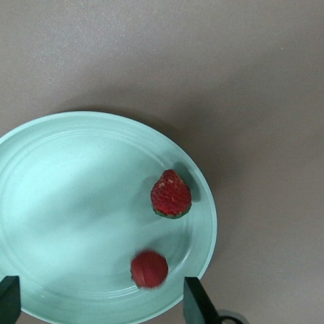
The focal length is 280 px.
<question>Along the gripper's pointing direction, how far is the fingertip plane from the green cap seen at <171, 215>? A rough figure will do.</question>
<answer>2 inches.</answer>
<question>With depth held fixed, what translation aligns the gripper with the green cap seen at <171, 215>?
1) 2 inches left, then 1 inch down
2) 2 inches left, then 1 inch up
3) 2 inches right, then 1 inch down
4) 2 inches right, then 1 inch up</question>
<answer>4</answer>
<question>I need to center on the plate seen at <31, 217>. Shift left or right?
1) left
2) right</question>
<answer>1</answer>
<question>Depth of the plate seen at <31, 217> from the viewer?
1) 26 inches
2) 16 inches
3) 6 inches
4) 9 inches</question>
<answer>4</answer>
